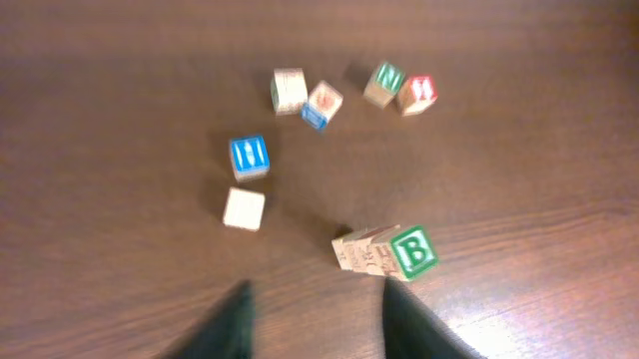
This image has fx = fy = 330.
<question>Camera distance of the spot at pixel (276, 254) (centimeters)?</question>
<answer>31.1 cm.</answer>
<question>The spot at pixel (521, 226) is it farther from camera than the spot at pixel (230, 136)?</question>
<answer>Yep.</answer>
<question>Say whether the spot at pixel (143, 261) sits closer to the lens than the spot at pixel (502, 332) does.</question>
<answer>Yep.</answer>
<question>please estimate depth for the spot at pixel (314, 35)
Give it in centimeters.</question>
<answer>38.6 cm.</answer>
